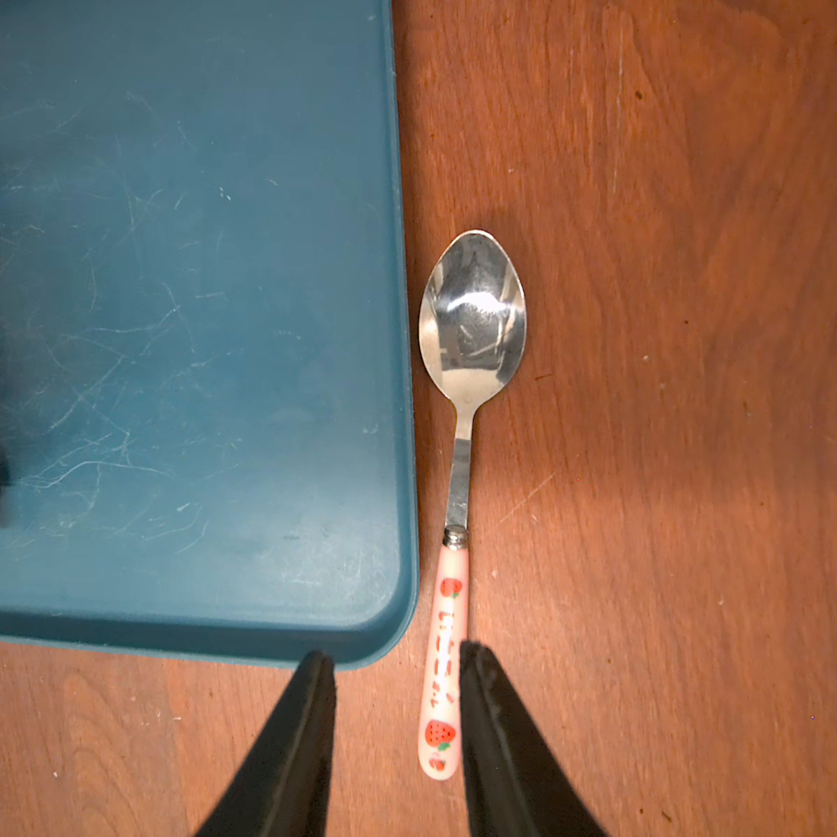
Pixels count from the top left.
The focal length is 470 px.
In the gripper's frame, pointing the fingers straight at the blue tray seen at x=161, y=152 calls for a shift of 9.5 cm to the left and 9.1 cm up.
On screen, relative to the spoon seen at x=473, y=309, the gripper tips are lower.
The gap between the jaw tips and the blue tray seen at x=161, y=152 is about 19.2 cm.
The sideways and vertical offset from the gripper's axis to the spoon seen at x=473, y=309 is 2.1 cm to the right and 4.9 cm up.
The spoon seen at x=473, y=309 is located 9.8 cm from the end effector's fingertips.
